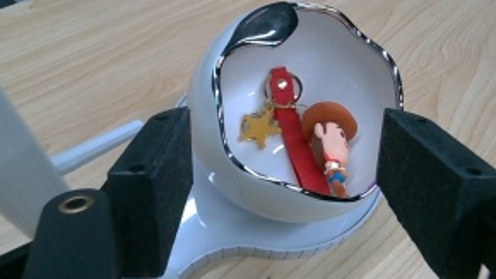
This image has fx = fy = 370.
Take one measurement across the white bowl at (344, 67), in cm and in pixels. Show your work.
True size ≈ 13.5 cm
Edges: (260, 213), (324, 5)
Apparent size = √((324 - 260)² + (213 - 5)²) = 218 px
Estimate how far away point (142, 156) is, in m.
0.076
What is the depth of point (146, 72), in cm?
32.9
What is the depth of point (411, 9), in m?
0.418
